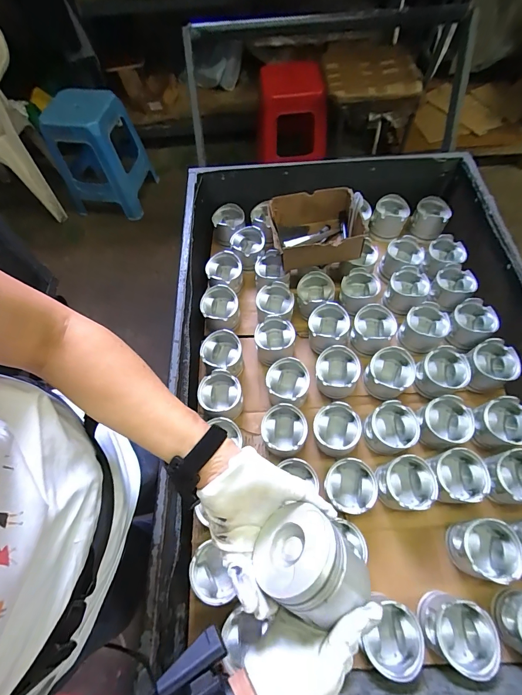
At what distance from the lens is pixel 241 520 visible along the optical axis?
0.357m

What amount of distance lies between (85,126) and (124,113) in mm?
199

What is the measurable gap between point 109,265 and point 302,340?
137.7 centimetres

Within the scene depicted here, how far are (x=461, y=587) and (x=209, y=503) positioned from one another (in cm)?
57.4

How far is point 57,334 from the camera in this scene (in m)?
0.312

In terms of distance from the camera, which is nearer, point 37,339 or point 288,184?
point 37,339

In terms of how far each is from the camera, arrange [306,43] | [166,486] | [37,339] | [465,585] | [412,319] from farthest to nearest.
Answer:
[306,43] → [412,319] → [465,585] → [166,486] → [37,339]

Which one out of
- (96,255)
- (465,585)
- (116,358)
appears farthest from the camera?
(96,255)

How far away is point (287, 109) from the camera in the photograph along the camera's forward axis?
1486 millimetres

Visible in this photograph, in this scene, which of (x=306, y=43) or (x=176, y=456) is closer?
(x=176, y=456)

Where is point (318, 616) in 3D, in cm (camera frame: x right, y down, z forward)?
(5.6, 26.4, 33.0)

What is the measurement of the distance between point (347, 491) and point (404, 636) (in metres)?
0.222

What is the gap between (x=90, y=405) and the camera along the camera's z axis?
33.2 cm

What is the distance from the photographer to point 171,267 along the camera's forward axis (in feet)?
5.590

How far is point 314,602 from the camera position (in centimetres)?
31.7

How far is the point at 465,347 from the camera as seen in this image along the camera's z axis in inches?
30.26

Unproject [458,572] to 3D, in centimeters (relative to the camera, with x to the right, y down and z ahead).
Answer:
(36.9, 42.0, 62.5)

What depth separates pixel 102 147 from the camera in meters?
1.429

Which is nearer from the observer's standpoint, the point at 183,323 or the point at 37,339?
the point at 37,339

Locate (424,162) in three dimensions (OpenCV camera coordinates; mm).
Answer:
(432, -491, 889)

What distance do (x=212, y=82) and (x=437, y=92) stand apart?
123.9cm

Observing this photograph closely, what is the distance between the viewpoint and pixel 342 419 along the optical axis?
2.338 feet

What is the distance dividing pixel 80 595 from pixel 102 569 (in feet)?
0.109
